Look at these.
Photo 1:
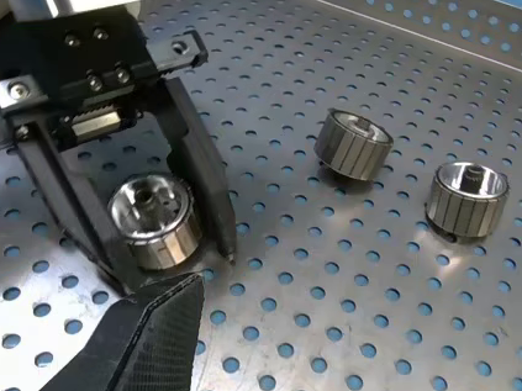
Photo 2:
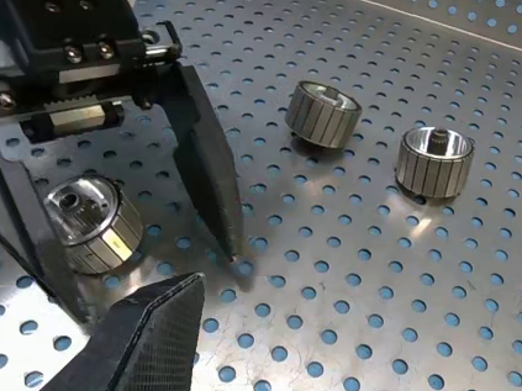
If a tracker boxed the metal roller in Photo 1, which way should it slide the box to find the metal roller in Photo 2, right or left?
Right.
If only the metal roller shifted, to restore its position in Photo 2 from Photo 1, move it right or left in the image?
Right.
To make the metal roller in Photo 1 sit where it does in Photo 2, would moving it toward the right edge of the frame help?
Yes.
